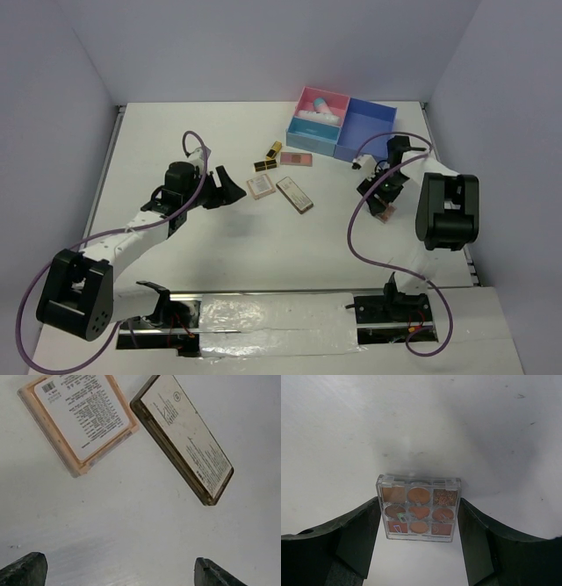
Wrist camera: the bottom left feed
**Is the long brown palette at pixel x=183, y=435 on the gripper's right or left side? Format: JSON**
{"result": "right"}

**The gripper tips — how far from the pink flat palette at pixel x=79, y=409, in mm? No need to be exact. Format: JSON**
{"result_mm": 140}

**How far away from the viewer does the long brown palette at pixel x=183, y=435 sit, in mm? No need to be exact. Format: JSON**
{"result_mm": 308}

